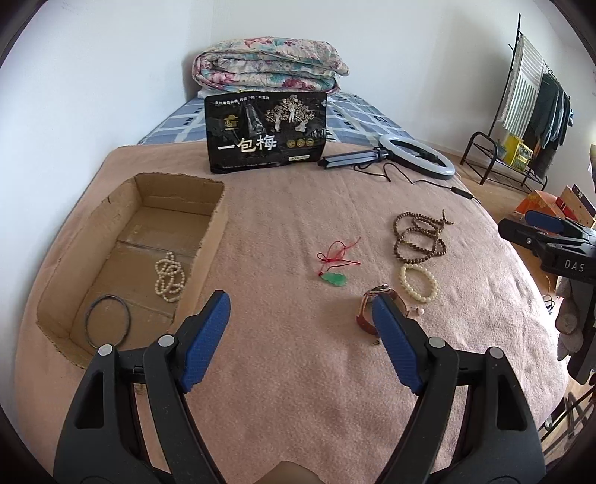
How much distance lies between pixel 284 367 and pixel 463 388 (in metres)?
0.21

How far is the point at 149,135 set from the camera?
57.6 cm

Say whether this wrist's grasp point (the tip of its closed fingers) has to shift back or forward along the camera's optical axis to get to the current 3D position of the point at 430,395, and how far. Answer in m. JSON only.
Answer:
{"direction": "back", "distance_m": 0.085}

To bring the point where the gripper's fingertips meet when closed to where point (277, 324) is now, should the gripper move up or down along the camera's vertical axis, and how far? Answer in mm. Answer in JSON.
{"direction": "down", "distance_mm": 57}

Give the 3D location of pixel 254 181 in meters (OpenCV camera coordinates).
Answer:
(-0.079, -0.094, 0.396)

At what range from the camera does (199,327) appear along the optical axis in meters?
0.08

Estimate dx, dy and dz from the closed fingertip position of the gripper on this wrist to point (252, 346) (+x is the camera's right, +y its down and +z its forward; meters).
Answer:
(-0.045, 0.074, 0.071)

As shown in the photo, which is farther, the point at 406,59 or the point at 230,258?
the point at 406,59

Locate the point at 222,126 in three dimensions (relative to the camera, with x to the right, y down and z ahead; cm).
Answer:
(-13.3, -18.8, 35.4)

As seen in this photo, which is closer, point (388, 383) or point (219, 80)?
point (388, 383)

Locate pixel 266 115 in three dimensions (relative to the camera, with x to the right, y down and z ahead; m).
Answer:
(-0.060, -0.216, 0.376)

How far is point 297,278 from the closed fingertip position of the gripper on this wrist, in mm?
136

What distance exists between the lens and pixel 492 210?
3.760ft

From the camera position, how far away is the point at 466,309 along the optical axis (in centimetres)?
24.9

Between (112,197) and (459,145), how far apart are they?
2.47 m

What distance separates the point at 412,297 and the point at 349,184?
0.25 meters

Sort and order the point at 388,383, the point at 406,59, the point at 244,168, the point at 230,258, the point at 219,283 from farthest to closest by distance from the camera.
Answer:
1. the point at 406,59
2. the point at 244,168
3. the point at 230,258
4. the point at 219,283
5. the point at 388,383

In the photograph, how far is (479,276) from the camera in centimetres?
29.4

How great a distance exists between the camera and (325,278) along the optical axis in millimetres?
268

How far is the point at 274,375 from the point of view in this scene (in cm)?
18.4

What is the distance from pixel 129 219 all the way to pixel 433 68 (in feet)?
6.75

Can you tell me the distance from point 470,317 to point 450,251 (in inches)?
4.93

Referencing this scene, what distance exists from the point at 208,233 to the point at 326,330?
0.16 metres

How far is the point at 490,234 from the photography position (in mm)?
383

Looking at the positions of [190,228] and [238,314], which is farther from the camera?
[190,228]

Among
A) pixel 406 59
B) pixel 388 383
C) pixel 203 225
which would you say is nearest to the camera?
pixel 388 383

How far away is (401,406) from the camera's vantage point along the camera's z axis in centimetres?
16.4
